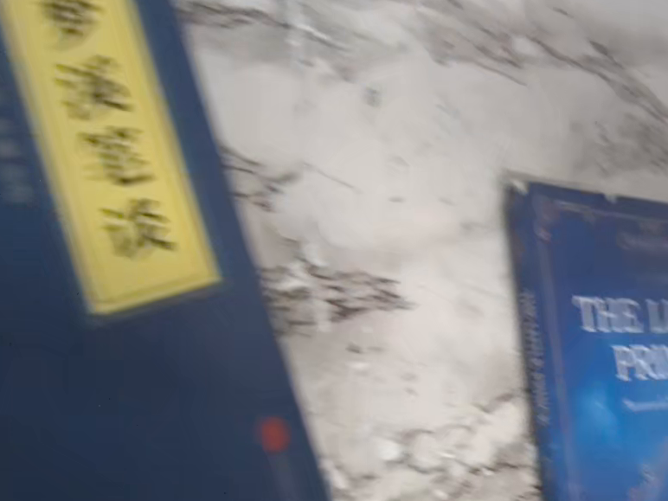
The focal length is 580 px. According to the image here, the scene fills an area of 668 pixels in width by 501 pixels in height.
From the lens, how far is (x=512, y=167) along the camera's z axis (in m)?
0.252

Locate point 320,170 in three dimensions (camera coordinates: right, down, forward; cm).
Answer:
(-0.3, -2.5, 21.4)

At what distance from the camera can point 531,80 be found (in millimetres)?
274

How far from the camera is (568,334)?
8.60 inches

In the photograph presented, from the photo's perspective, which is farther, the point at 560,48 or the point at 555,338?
the point at 560,48

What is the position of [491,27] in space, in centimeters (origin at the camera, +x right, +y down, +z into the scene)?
(7.3, -9.2, 27.4)

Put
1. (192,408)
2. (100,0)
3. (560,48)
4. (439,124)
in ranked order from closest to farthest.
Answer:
(192,408) → (100,0) → (439,124) → (560,48)

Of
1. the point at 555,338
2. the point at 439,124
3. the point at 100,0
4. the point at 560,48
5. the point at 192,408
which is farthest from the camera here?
the point at 560,48

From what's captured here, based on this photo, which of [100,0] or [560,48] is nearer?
[100,0]

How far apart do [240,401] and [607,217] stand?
6.86 inches

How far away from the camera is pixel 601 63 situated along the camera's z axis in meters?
0.299

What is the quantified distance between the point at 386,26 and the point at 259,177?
0.088 metres

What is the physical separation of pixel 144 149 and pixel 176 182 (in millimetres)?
12

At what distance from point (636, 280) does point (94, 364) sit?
210mm

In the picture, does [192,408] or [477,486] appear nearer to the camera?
[192,408]

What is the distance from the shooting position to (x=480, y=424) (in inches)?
8.01

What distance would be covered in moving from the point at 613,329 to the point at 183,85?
0.180 metres

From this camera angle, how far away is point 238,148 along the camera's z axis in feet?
0.673

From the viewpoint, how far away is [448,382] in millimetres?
204

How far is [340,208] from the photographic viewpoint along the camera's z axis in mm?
212

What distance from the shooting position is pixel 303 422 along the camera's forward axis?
170 mm

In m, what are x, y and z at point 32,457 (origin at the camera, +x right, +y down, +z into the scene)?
(-0.071, 0.047, 0.142)
